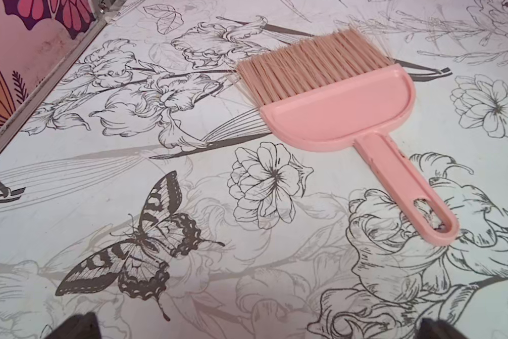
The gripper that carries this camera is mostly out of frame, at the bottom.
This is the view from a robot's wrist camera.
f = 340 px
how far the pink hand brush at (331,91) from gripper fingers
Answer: 19.8 cm.
